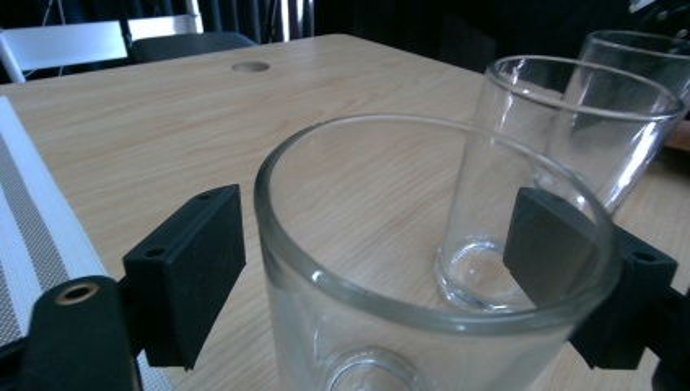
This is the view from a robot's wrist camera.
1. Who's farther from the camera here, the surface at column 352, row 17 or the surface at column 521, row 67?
the surface at column 352, row 17
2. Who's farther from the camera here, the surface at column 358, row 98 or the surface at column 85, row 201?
the surface at column 358, row 98
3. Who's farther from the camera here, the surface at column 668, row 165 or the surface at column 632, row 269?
the surface at column 668, row 165
